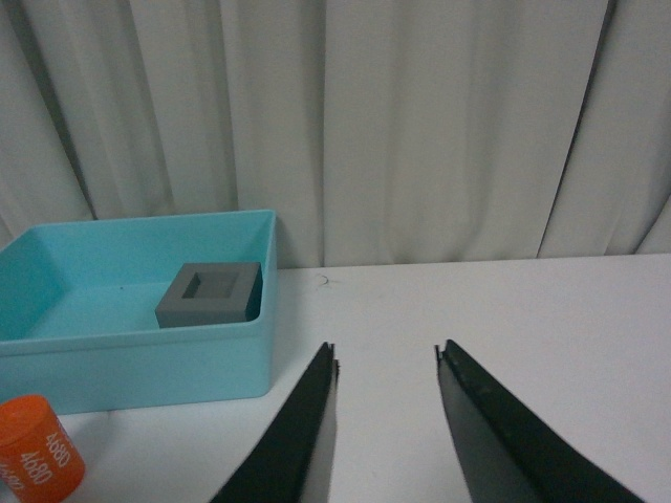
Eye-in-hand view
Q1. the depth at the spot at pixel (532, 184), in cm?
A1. 55 centimetres

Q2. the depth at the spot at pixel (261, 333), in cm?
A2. 37 centimetres

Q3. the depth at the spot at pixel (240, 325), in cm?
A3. 36 centimetres

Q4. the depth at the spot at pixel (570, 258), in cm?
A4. 63 centimetres

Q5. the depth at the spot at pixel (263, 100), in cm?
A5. 48 centimetres

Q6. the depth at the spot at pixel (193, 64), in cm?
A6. 45 centimetres

